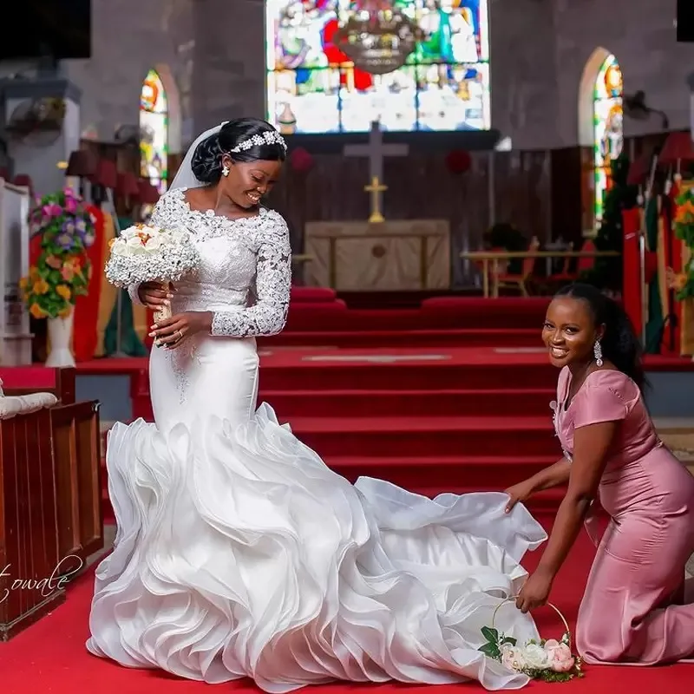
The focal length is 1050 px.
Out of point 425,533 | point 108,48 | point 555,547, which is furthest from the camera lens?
point 108,48

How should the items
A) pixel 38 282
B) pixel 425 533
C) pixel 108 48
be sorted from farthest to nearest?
1. pixel 108 48
2. pixel 38 282
3. pixel 425 533

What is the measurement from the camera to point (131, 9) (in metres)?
14.9

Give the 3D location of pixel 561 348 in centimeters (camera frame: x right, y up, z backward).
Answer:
(63, 0, -306)

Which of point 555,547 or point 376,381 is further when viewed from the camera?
point 376,381

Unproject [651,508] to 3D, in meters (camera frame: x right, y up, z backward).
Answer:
(0.92, -0.49, -3.16)

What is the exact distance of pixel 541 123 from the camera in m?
15.9

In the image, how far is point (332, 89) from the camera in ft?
53.9

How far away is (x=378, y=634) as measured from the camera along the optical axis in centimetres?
297

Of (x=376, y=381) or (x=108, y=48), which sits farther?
(x=108, y=48)

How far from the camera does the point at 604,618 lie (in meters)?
3.16

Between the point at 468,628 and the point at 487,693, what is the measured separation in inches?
11.8

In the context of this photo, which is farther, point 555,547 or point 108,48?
point 108,48

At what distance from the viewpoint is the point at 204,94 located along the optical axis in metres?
16.3

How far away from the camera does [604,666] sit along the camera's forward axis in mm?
3135

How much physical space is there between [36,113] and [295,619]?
437 inches

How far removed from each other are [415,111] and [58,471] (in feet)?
42.5

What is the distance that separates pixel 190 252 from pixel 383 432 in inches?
123

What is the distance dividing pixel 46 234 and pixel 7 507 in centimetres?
479

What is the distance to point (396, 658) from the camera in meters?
3.01

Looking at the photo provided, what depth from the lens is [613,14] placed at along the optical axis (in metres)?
15.1

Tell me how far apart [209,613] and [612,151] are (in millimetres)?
13327

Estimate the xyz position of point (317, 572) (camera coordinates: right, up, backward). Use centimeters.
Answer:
(-8, -63, -295)
